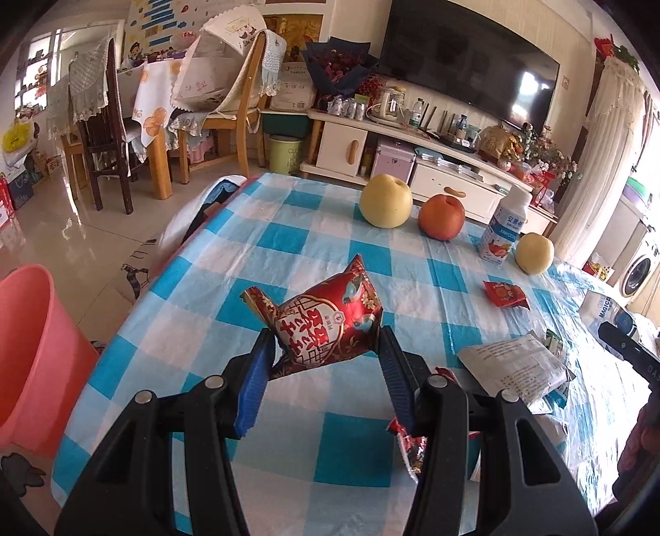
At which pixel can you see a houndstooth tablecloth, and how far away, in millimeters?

Not visible

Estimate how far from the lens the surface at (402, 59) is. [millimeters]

Roughly 1068 millimetres

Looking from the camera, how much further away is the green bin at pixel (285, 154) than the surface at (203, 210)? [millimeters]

Roughly 1094 millimetres

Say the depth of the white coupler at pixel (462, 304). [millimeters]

White coupler not found

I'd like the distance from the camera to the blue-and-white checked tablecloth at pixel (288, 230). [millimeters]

Roughly 329 millimetres

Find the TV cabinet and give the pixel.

(437, 183)

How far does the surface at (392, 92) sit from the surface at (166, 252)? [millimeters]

Roughly 1379 millimetres

